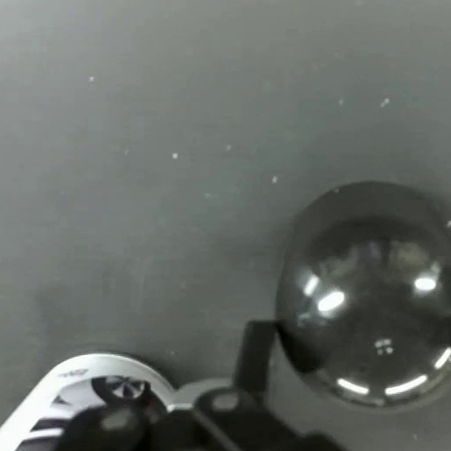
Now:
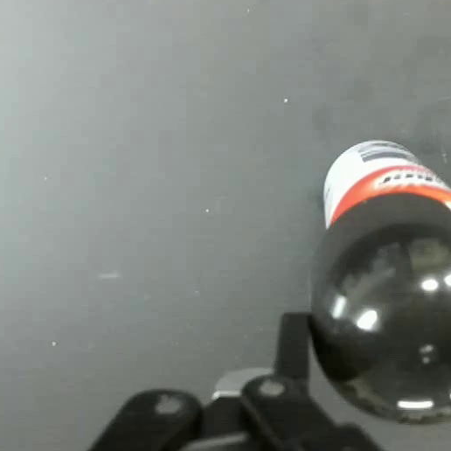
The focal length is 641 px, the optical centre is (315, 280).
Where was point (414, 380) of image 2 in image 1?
moved
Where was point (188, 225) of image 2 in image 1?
out of view
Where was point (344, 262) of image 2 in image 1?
moved
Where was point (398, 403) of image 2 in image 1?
moved
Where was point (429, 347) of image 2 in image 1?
moved
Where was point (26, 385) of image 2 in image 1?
out of view
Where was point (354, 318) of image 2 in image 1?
moved
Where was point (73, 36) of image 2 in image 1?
out of view
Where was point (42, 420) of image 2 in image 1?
out of view
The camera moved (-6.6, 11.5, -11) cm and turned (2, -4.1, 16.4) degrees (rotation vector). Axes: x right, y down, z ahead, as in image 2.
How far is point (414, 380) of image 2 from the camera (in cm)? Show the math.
Same point in image 1: it moved, so can't triangulate
Depth by eye ≈ 15.9 cm
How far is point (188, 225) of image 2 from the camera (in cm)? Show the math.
Same point in image 1: out of view, so can't triangulate
Depth by eye ≈ 33.3 cm
